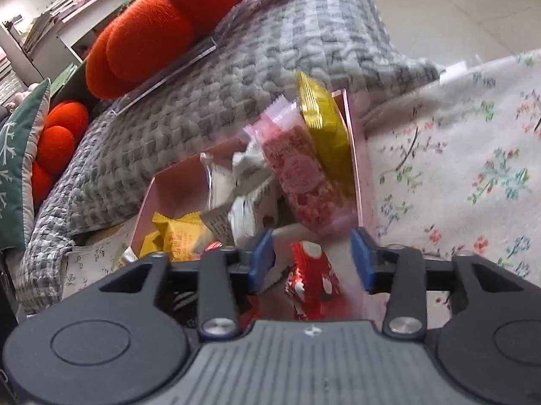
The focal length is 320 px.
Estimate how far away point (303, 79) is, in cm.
22.6
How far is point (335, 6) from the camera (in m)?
0.383
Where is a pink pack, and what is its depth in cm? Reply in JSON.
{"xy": [303, 178], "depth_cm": 21.8}
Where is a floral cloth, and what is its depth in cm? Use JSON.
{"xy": [525, 170], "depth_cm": 19.0}
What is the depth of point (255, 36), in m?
0.394
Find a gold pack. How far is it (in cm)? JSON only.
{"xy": [324, 119], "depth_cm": 20.3}
